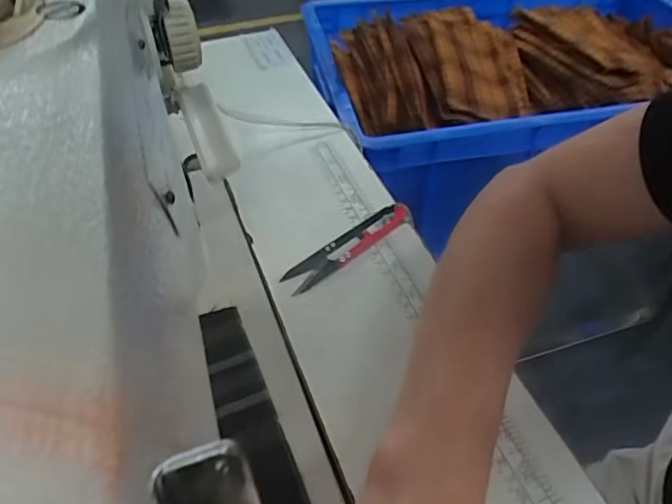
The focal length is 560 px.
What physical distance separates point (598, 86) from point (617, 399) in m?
0.823

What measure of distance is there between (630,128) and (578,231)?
0.062 meters

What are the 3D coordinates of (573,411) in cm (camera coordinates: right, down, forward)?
(52.1, 35.1, 122.2)

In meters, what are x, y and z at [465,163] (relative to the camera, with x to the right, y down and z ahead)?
(0.140, -0.095, 0.598)

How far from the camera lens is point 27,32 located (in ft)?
0.439

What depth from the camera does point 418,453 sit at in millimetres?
236

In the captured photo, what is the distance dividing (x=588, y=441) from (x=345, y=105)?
96.6 cm

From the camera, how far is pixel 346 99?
63.7 cm

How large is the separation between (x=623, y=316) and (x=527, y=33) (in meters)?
0.651

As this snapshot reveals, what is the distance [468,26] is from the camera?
0.778 meters

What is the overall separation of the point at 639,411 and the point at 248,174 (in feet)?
3.751

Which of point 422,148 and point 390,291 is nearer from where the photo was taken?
point 390,291

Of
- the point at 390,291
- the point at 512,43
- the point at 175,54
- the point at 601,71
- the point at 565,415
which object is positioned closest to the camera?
the point at 175,54

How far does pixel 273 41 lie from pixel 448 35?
9.88 inches

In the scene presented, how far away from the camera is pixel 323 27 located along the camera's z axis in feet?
2.902

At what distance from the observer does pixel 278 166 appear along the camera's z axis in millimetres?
453

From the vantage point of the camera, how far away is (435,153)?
22.66 inches

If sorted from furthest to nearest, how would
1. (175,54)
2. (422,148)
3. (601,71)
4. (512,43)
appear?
(512,43)
(601,71)
(422,148)
(175,54)

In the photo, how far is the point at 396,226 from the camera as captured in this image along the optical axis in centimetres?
39.4

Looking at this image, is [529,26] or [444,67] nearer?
[444,67]

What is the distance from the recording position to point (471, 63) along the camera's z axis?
70.0cm

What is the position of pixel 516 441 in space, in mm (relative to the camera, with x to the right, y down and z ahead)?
(93, 97, 285)
